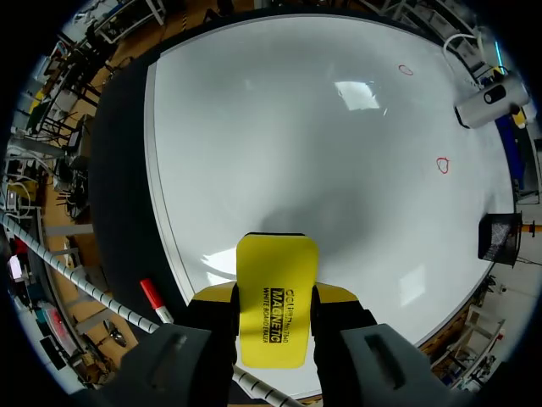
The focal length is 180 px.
the depth at point (378, 302)?
A. 0.08 meters
B. 0.15 meters
Answer:
B
How far apart are point (197, 214) and point (135, 242) in real space, point to point?
A. 0.23 meters
B. 0.10 meters
C. 0.15 meters
D. 0.35 meters
Answer:
B
Is point (191, 88) in excess of 0.07 meters from the lens?
A. Yes
B. No
Answer:
A
Does point (296, 66) fall at a range of less than 0.1 meters from the camera?
A. No
B. Yes
Answer:
A
Estimate the distance between the camera and point (356, 200).
A. 0.11 meters
B. 0.08 meters
C. 0.16 meters
D. 0.05 meters
Answer:
C
